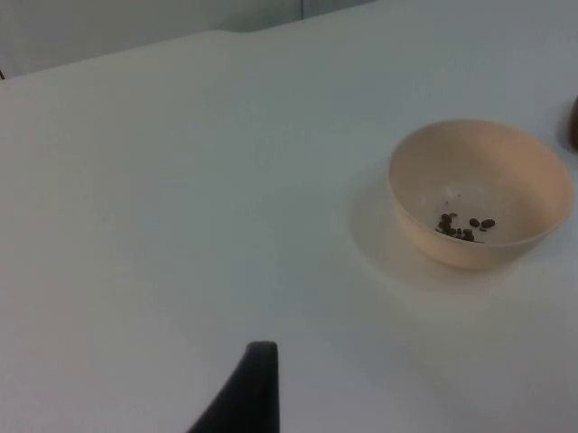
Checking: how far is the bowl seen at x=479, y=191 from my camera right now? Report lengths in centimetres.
about 52.8 centimetres

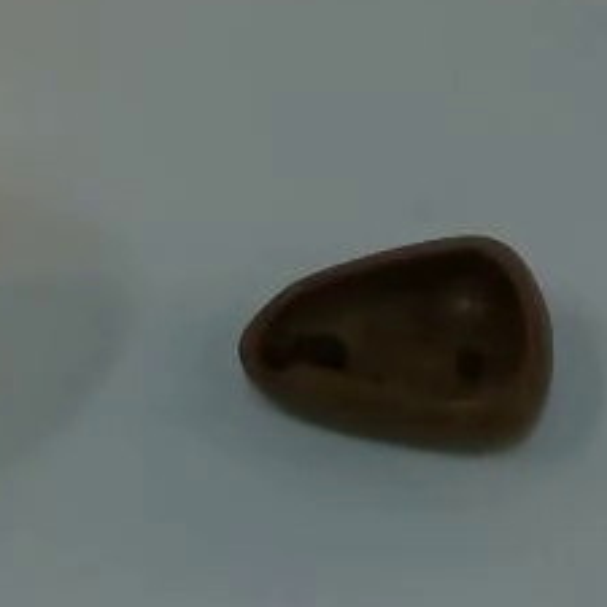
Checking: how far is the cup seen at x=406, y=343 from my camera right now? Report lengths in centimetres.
about 51.6 centimetres

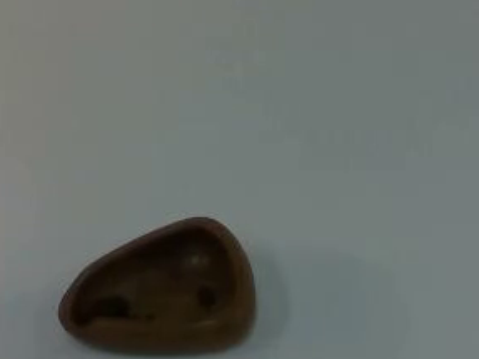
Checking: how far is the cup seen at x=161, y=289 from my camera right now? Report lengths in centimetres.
about 50.8 centimetres

